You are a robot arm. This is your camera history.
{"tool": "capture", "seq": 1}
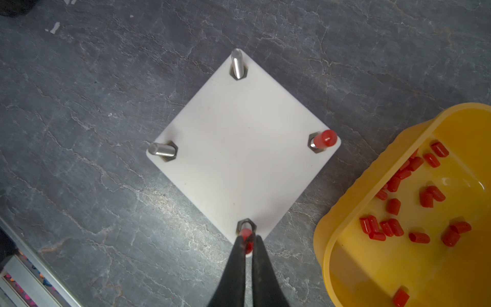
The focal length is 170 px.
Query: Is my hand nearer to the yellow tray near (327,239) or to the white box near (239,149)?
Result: white box
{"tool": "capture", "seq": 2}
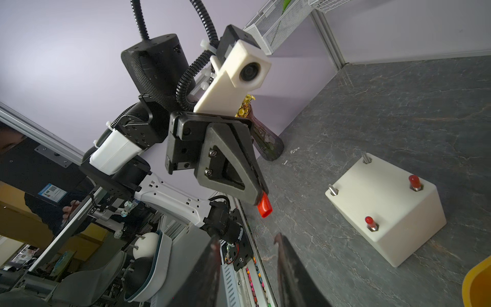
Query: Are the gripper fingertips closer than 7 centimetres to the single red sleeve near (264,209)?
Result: Yes
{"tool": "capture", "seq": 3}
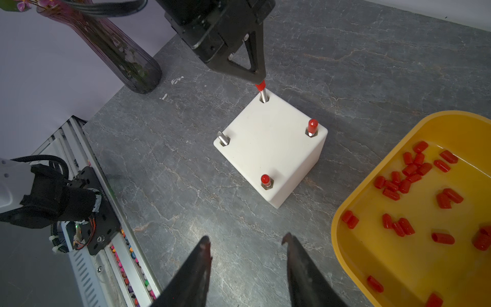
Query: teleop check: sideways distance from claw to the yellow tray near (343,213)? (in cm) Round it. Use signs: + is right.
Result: 12
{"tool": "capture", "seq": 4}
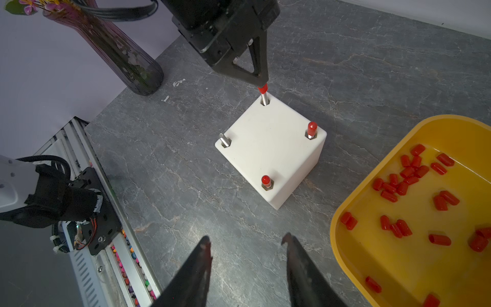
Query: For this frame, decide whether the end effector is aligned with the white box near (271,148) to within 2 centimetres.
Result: No
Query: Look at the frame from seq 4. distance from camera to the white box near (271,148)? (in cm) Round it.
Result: 22
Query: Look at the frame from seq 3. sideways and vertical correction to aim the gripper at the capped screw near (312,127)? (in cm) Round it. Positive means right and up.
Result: 7, 2
